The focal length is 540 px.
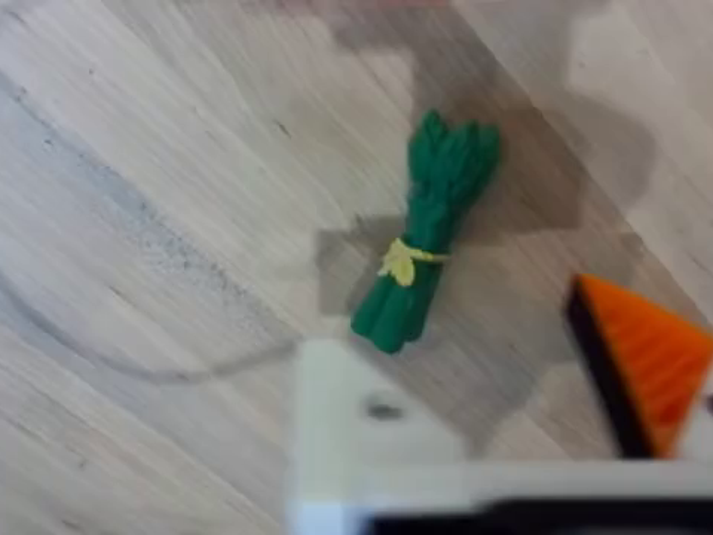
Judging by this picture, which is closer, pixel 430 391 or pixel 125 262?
pixel 125 262

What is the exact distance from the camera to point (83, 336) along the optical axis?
0.819ft

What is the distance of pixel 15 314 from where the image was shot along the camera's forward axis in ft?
0.806

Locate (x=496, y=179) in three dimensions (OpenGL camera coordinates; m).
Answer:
(0.058, 0.036, -0.221)

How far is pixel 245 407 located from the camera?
0.862 feet

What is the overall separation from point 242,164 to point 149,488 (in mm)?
178

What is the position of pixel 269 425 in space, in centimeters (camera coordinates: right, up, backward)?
(-4.3, -7.8, -26.7)

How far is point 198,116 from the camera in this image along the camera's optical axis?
0.214m

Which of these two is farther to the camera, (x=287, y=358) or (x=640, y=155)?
(x=287, y=358)

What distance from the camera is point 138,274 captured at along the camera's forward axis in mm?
238

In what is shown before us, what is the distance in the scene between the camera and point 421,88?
0.209m

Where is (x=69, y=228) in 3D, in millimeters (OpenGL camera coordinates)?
(-121, 17, -231)

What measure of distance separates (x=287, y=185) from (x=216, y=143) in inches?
1.27

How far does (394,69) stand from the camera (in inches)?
8.14

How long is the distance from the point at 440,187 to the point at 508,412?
127 millimetres

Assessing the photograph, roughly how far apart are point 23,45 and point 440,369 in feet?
0.707

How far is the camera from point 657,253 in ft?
0.762

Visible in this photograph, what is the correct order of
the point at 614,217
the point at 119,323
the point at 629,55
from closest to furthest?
the point at 629,55, the point at 614,217, the point at 119,323

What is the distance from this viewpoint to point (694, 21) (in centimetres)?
19.9

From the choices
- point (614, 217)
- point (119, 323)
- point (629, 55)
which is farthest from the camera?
point (119, 323)

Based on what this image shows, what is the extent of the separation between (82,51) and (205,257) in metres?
0.090

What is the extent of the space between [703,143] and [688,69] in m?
0.031

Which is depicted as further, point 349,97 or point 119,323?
point 119,323
